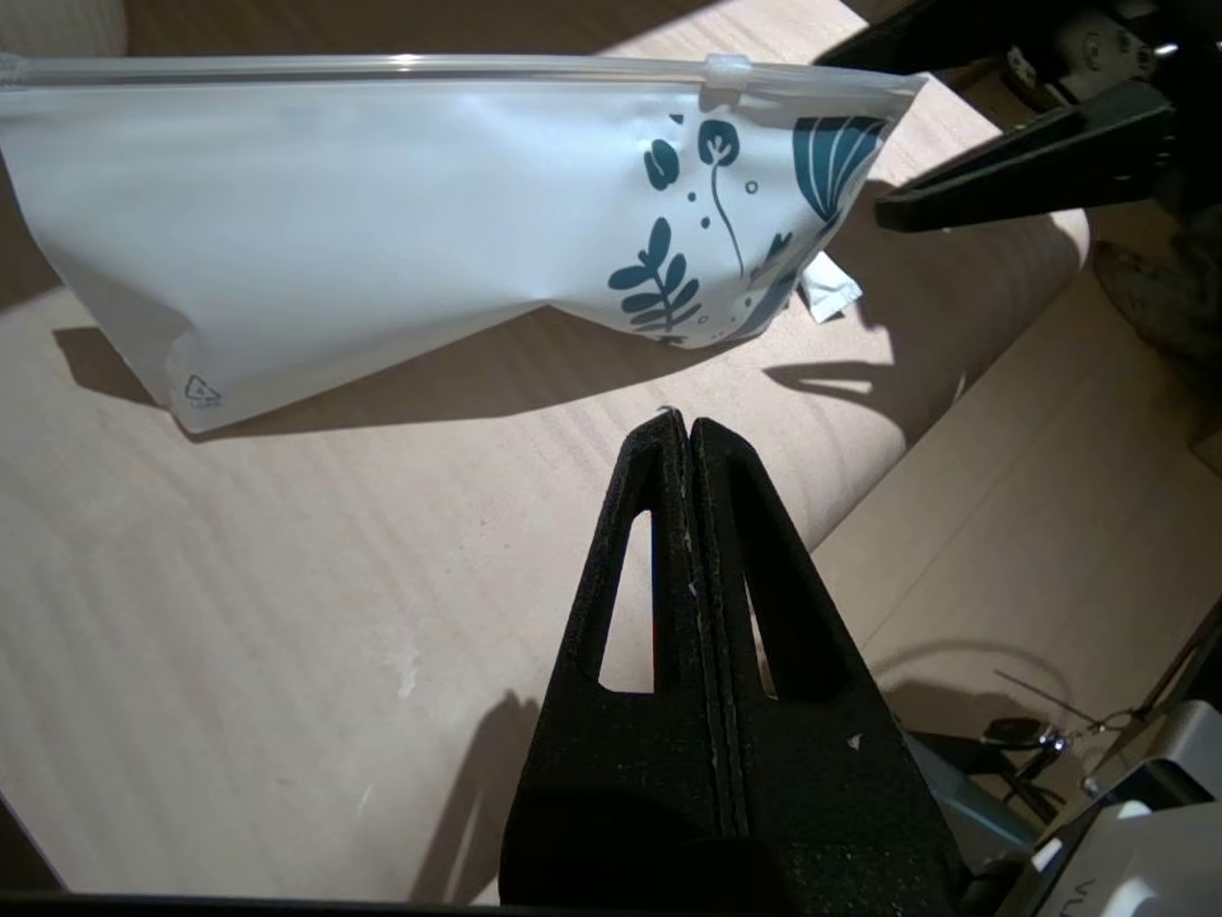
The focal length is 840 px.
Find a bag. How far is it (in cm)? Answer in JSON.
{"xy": [303, 214], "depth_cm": 19.5}
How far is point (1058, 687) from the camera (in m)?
1.137
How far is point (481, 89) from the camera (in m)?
0.199
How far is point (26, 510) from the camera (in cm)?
21.3
